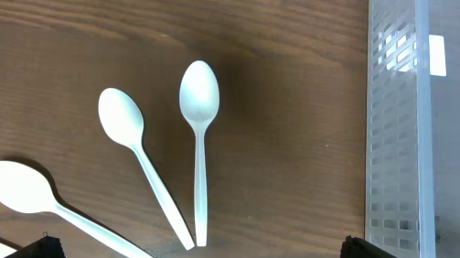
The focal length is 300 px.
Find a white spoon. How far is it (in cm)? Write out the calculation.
Location: (199, 88)
Opposite edges: (199, 60), (199, 245)
Size in pixels = 245 − 60 = 185 px
Physical size ≈ 17.0 cm
Depth = focal length × physical size / size in pixels = 300 × 17.0 / 185 = 27.6 cm
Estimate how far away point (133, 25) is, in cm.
30.1
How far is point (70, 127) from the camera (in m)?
0.278
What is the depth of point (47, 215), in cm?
26.2
